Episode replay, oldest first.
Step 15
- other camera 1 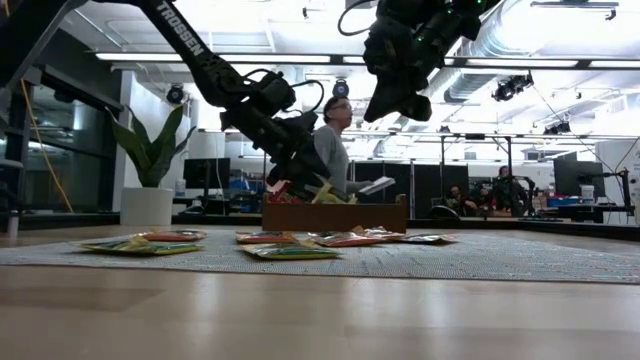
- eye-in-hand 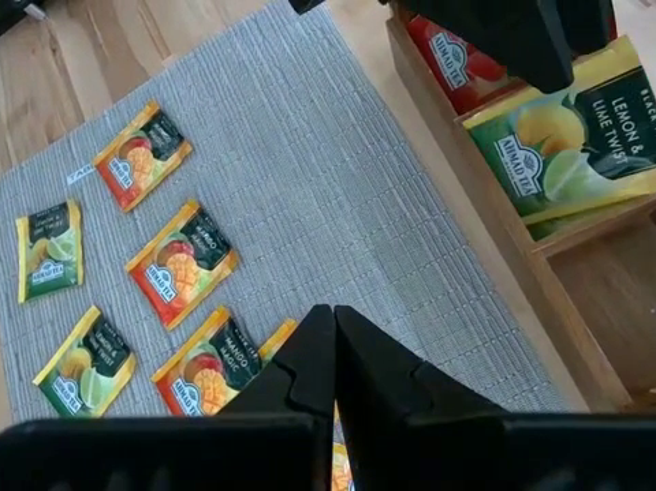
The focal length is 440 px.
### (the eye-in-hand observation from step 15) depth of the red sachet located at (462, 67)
roughly 25.2 cm

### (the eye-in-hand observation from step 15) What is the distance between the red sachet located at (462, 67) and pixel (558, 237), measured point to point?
roughly 10.8 cm

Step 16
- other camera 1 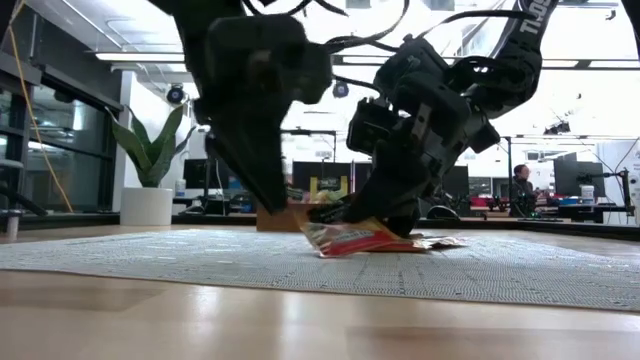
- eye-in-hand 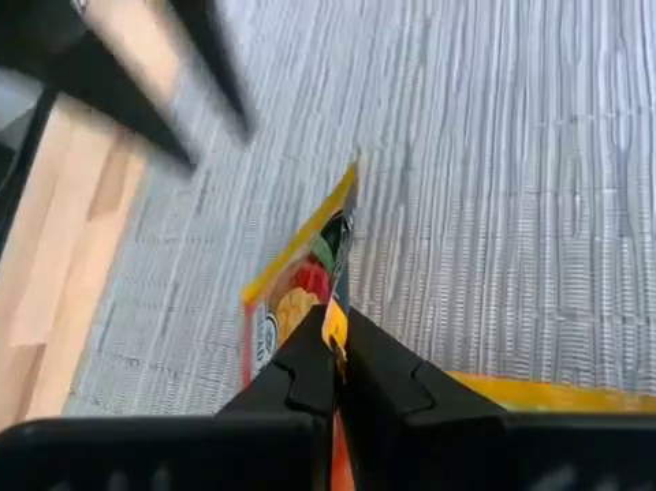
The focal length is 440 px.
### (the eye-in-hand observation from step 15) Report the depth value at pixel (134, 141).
roughly 36.0 cm

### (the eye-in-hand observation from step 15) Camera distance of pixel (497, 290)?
roughly 25.9 cm

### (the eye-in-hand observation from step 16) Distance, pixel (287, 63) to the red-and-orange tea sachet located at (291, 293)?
roughly 12.7 cm

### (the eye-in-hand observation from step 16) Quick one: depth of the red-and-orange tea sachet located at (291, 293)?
roughly 13.2 cm

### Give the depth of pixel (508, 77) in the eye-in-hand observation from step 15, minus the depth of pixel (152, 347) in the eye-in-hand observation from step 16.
6.2 cm

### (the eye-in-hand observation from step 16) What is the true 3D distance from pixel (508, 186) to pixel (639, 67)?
roughly 4.5 cm

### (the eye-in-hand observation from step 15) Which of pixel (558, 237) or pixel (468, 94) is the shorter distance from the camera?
pixel (558, 237)

